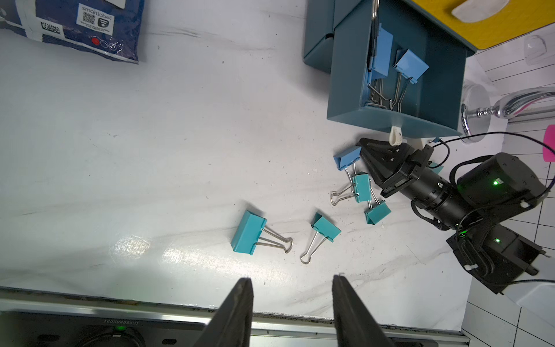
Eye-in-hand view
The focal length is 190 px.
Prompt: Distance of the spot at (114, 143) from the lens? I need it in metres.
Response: Roughly 0.217 m

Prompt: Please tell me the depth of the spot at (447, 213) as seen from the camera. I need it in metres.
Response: Roughly 0.280 m

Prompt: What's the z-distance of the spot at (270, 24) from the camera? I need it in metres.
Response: Roughly 0.288 m

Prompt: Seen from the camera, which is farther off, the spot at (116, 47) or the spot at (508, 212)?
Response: The spot at (508, 212)

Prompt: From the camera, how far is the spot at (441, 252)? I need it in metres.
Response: Roughly 0.521 m

